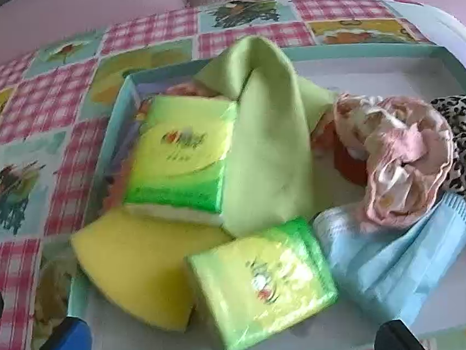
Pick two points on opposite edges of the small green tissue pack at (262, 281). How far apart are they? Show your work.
Actual size: about 4.6 cm
Edge pixels: (244, 237), (282, 331)
Apparent size = sqrt((282 - 244)^2 + (331 - 237)^2) = 101 px
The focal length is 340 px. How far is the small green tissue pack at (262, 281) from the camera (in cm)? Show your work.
Distance from the camera = focal length * actual size / apparent size = 340 * 4.6 / 101 = 15.5 cm
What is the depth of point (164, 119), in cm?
16.6
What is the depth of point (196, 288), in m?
0.143
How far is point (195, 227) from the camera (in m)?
0.167
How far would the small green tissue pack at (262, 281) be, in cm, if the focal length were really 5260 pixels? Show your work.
Distance from the camera = focal length * actual size / apparent size = 5260 * 4.6 / 101 = 239.6 cm
